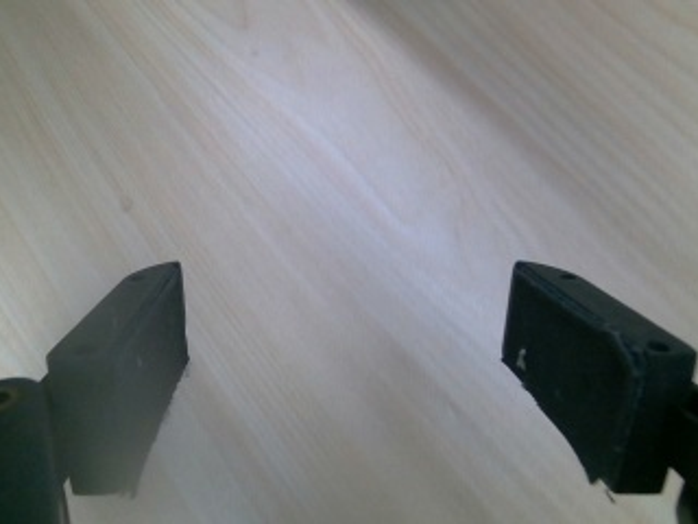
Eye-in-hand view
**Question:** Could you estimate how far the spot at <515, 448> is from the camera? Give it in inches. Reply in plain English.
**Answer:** The depth of the spot at <515, 448> is 6.4in.

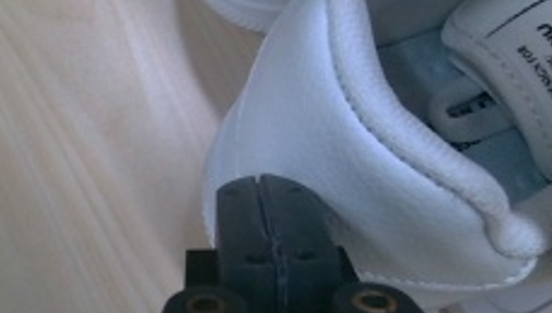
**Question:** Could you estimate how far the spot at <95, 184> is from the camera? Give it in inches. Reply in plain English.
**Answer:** The depth of the spot at <95, 184> is 7.7in.

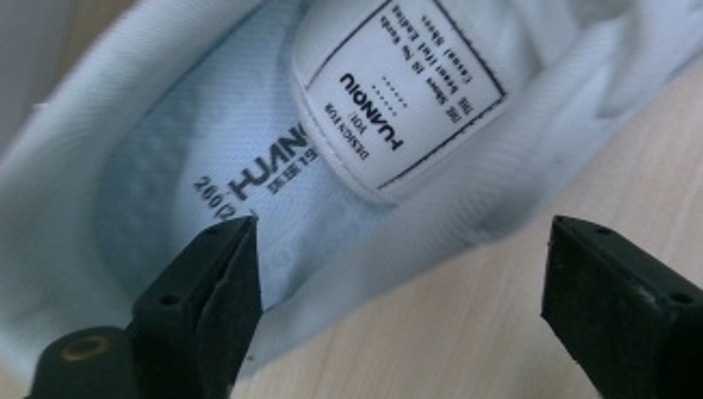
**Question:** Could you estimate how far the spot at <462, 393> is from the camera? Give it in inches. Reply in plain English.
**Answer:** The depth of the spot at <462, 393> is 7.3in.

